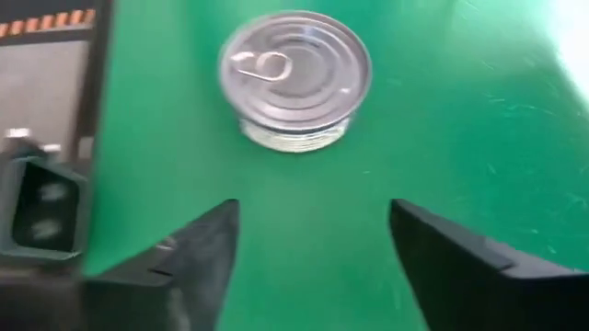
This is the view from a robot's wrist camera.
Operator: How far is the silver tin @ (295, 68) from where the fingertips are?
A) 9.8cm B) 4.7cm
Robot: A
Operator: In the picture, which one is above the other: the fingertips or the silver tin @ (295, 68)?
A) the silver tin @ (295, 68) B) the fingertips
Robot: A
